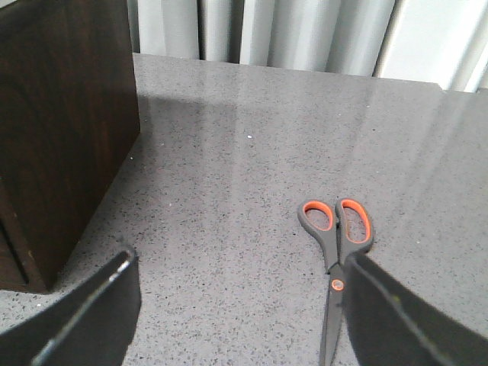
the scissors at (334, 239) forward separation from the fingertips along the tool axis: 8.7 inches
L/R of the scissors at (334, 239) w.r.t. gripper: Right
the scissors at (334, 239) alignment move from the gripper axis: 3.5 inches to the right / 4.6 inches down
